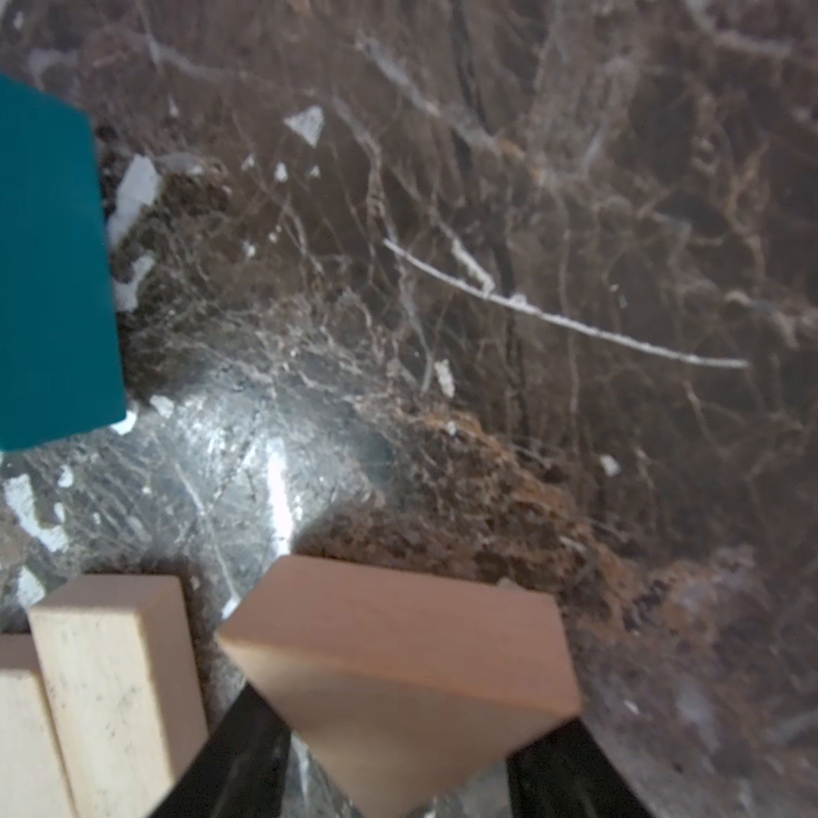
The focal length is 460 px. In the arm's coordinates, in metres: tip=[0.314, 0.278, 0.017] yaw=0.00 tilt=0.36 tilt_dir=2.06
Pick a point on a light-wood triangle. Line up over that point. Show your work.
Light-wood triangle: pixel (403, 666)
Spot straight below the gripper: (396, 672)
Offset right in the picture ~ 0.005 m
Offset up in the picture ~ 0.018 m
Picture right, in the arm's axes = (cos(yaw), sin(yaw)) = (cos(0.00), sin(0.00)) = (1.000, 0.000)
Picture up, in the arm's axes = (-sin(yaw), cos(yaw)) = (0.000, 1.000)
Move = offset right * picture right + offset up * picture up = 0.005 * (1.000, 0.000) + 0.018 * (0.000, 1.000) = (0.005, 0.018) m
Goal = tip + move = (0.314, 0.278) + (0.005, 0.018) = (0.319, 0.296) m
Distance to move = sqrt(0.005**2 + 0.018**2) = 0.019 m
Lined up to begin with (within 0.02 m)? 0.019 < 0.02, so yes
